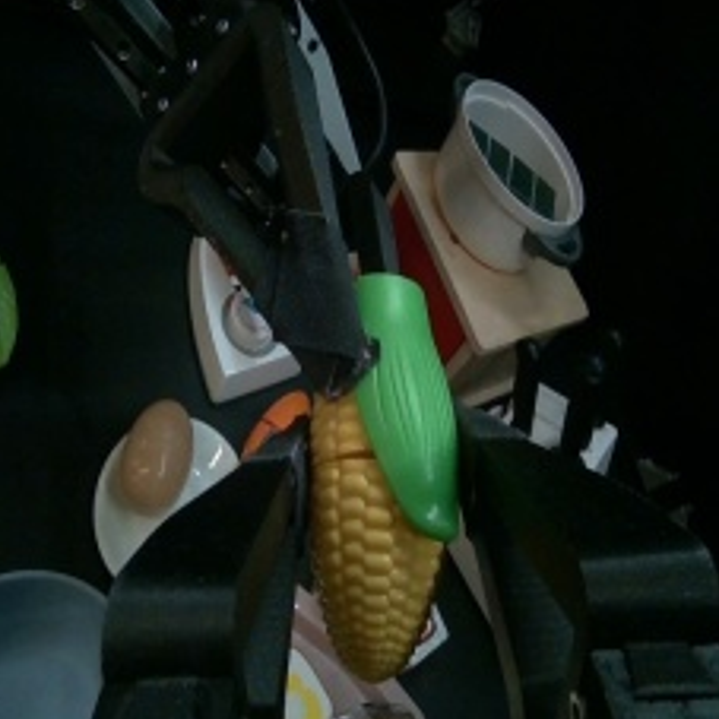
A string stretched from the surface at column 52, row 606 to the corn located at column 378, row 505 would measure 22 cm.
The corn located at column 378, row 505 lies at roughly 11 cm from the camera.
The estimated depth of the surface at column 492, row 223 from the camera is 31 cm.
The image puts the surface at column 11, row 467 at a depth of 28 cm.
Along the camera's viewing axis, the surface at column 369, row 568 is 11 cm out.
The range from the camera to the surface at column 64, row 308 is 33 cm.
